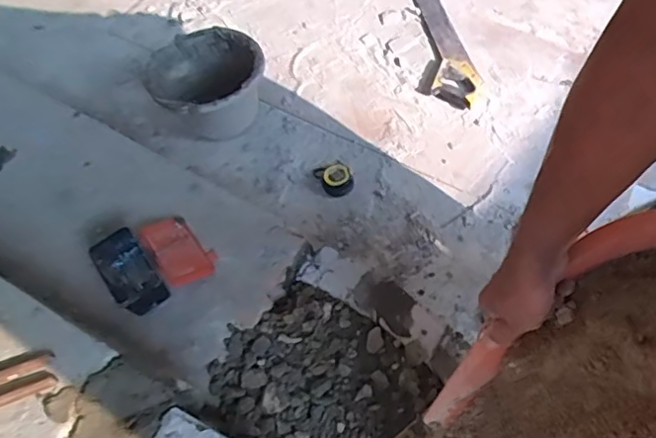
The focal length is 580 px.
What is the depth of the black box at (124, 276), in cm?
98.2
